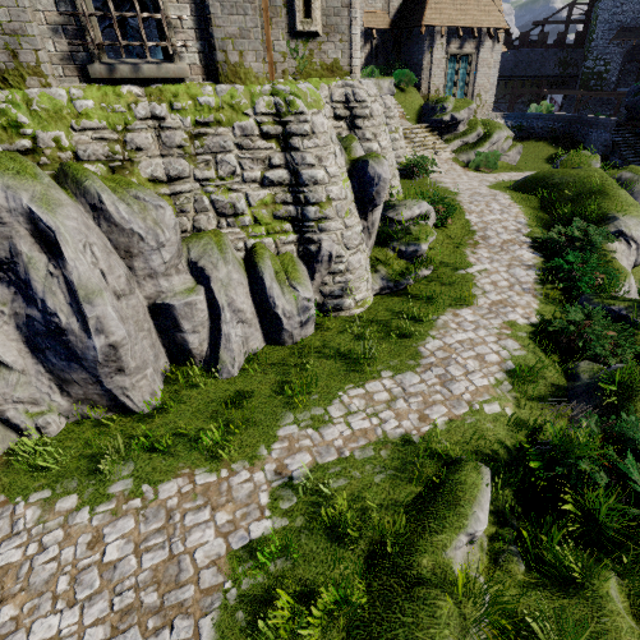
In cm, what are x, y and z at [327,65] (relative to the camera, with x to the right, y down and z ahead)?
(29, -732, 1235)

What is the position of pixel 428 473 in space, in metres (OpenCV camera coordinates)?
(1.78, 2.50, 6.38)

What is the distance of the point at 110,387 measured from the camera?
7.52 meters

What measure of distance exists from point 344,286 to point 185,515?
6238 mm

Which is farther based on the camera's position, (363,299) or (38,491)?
(363,299)

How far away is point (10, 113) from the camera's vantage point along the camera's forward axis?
774 cm

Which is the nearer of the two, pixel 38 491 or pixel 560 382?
pixel 38 491

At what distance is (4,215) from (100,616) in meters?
6.10

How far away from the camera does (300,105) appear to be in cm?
904

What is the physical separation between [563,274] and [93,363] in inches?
496

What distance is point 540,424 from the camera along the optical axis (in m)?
7.40

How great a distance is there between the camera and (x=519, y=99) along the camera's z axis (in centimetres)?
4787

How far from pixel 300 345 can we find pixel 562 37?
57427 mm

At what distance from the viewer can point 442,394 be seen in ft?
26.1

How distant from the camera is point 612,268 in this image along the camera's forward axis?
11.4 meters

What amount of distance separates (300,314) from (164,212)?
3386 mm

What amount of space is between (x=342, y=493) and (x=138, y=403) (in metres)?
4.25

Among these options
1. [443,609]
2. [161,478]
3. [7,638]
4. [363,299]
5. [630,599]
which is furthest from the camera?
[363,299]

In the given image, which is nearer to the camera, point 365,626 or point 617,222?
point 365,626

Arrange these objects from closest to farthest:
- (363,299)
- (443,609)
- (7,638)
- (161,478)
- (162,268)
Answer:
(443,609) < (7,638) < (161,478) < (162,268) < (363,299)

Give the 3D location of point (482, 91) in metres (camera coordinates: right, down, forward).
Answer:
(12.04, -16.72, 30.28)

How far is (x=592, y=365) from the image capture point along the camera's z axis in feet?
27.8

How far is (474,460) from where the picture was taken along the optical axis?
6.35m
